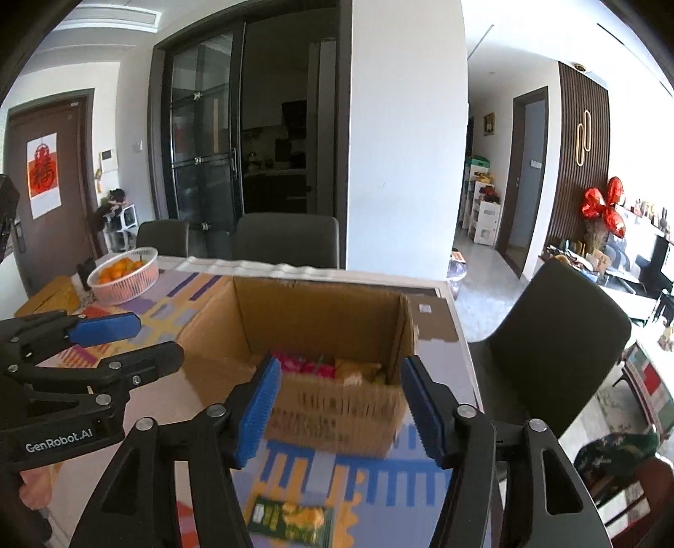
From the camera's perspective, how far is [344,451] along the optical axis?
256mm

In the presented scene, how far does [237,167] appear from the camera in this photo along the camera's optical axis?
143.3 cm

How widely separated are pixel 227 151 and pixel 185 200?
21.98 inches

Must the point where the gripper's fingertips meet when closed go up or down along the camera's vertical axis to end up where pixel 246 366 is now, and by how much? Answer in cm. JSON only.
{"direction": "down", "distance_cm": 2.6}

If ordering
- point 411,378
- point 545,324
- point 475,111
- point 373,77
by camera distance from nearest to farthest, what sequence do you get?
point 411,378
point 545,324
point 373,77
point 475,111

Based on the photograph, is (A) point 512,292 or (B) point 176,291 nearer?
(B) point 176,291

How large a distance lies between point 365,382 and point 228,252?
1766 mm

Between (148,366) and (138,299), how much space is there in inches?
24.43

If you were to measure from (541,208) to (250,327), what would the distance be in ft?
8.599

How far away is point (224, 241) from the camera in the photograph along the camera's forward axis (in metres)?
1.763

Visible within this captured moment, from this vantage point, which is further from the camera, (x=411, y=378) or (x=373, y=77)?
(x=373, y=77)

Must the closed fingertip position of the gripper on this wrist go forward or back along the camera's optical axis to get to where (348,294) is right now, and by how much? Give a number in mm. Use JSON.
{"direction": "forward", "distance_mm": 183}

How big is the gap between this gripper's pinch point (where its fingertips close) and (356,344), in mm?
222

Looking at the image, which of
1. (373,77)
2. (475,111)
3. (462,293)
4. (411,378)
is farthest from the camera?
(475,111)

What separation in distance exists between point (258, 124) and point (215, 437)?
400.3cm

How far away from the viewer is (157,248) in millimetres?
822

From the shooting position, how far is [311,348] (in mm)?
365

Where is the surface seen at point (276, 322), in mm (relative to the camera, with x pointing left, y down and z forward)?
(90, 45, 354)

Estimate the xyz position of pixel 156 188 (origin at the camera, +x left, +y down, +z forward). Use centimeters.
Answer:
(142.7, -78.7, 151.8)

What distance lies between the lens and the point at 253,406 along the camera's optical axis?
0.269 feet

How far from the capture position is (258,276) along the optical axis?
0.659 meters

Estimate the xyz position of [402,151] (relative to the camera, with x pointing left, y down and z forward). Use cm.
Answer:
(-30.8, -68.9, 113.2)

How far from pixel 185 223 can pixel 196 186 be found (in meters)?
1.056

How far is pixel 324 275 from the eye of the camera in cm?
66.9

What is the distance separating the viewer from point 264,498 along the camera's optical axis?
0.665 ft

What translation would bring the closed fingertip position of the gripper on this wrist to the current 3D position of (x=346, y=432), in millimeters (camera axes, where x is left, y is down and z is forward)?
(-4, 103, 98)

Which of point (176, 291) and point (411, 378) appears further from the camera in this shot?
point (176, 291)
